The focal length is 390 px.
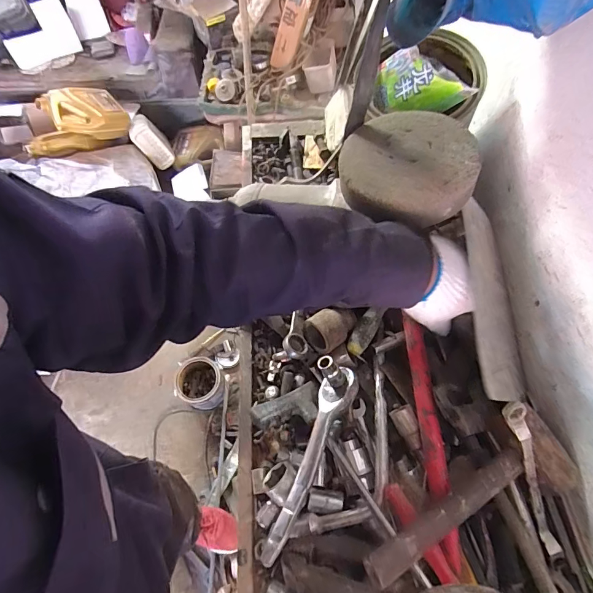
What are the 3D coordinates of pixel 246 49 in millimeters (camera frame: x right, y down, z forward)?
(-172, -851, 1339)

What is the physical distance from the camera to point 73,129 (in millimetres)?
1566

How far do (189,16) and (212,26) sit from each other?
140 mm

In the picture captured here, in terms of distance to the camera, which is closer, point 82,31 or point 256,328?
point 256,328

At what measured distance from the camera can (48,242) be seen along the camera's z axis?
22.3cm

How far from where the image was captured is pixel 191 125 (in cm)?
186.9

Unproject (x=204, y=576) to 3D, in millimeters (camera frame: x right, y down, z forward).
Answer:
(-283, 858, 1190)

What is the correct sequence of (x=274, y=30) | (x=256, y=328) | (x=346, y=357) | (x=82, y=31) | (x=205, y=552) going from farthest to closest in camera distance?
(x=82, y=31) → (x=274, y=30) → (x=205, y=552) → (x=256, y=328) → (x=346, y=357)

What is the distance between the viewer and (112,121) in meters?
1.633

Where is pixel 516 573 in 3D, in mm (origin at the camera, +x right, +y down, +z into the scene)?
(219, 275, 387)

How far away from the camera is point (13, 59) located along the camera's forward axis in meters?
1.820

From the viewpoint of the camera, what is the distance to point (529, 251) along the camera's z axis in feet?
1.538

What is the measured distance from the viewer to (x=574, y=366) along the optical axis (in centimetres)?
40.1

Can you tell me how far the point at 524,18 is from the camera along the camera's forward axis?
0.328 metres

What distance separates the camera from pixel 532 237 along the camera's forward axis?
46.3cm

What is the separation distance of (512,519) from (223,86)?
4.870 ft

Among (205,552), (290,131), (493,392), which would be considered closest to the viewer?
(493,392)

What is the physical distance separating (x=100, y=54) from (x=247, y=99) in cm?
105.2

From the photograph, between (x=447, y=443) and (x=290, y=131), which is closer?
(x=447, y=443)

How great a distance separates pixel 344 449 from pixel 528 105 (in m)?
0.459

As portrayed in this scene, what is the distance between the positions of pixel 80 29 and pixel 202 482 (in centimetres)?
214.4

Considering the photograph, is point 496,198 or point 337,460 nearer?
point 337,460

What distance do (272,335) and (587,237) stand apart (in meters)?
0.373
